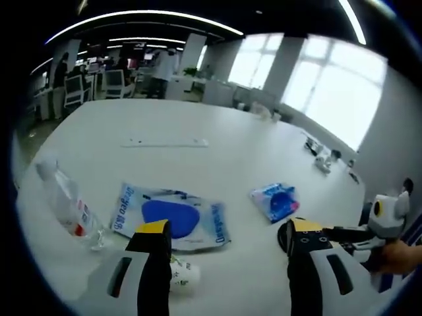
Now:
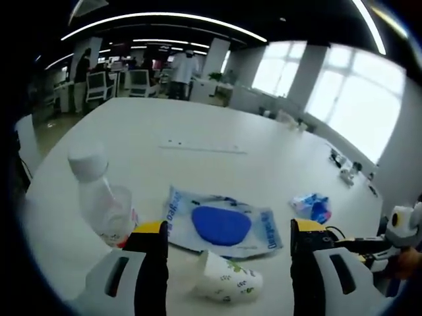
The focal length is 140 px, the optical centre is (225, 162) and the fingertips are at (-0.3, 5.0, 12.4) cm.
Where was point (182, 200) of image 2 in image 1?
[133, 195]
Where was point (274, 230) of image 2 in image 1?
[223, 223]
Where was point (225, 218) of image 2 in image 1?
[174, 212]
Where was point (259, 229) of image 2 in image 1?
[208, 222]
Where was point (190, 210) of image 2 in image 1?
[140, 204]
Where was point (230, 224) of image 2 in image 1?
[178, 217]
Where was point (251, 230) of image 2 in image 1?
[199, 223]
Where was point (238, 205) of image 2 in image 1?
[188, 198]
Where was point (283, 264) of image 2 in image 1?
[231, 258]
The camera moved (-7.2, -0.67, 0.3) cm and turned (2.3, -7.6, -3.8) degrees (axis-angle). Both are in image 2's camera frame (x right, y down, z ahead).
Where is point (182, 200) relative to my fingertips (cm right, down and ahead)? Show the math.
Same point in image 1: (133, 195)
Lens distortion: too large to triangulate
Depth ≈ 24.1 cm
Right of the camera ≈ -7.8 cm
Down from the camera ≈ 7.0 cm
From the fingertips = (right, down, depth) - fingertips = (-7.8, 7.0, 24.1) - (-0.3, 5.0, 12.4) = (-7.5, 2.0, 11.7) cm
Between the fingers? no
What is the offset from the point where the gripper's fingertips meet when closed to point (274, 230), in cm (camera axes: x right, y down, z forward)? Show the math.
Same point in image 1: (223, 223)
Lens distortion: too large to triangulate
Depth ≈ 22.9 cm
Right of the camera ≈ 9.3 cm
Down from the camera ≈ 12.8 cm
From the fingertips = (right, down, depth) - fingertips = (9.3, 12.8, 22.9) - (-0.3, 5.0, 12.4) = (9.6, 7.8, 10.5) cm
Between the fingers? no
